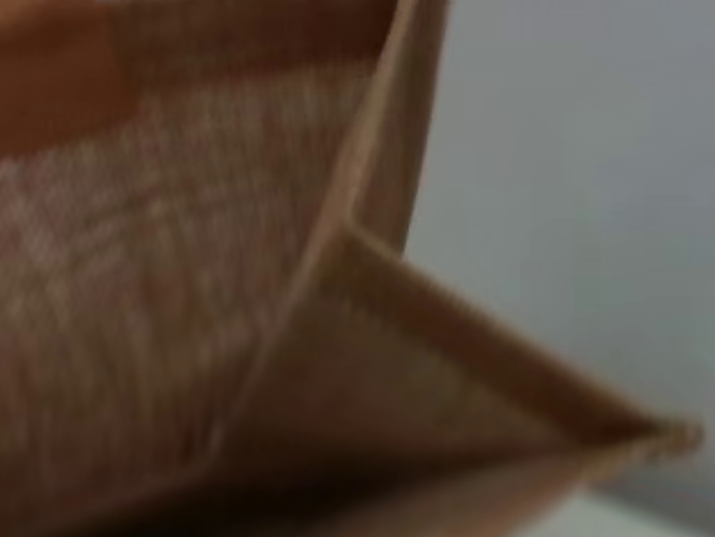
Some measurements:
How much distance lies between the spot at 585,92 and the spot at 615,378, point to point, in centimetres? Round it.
Just about 11 centimetres.
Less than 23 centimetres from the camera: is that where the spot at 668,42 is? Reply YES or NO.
NO
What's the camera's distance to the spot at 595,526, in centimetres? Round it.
About 47 centimetres.
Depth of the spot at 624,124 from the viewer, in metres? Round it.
I'd estimate 0.46 metres.
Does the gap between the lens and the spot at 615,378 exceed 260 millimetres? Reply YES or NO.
YES
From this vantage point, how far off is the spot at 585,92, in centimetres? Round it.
I'd estimate 47 centimetres.
